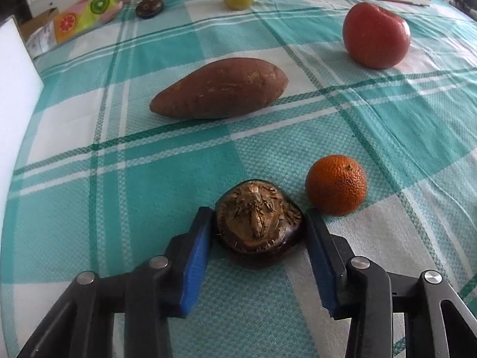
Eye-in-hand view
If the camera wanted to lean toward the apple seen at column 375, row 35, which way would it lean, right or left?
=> right
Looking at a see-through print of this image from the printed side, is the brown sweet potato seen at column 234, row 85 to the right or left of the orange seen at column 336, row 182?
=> left
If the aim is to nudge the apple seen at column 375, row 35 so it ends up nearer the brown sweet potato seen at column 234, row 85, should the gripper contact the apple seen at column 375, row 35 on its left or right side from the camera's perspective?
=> right
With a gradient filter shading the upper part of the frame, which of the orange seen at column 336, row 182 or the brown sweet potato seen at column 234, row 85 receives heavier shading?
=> the brown sweet potato
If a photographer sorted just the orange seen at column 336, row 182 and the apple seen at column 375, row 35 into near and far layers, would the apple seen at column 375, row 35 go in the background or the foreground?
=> the background
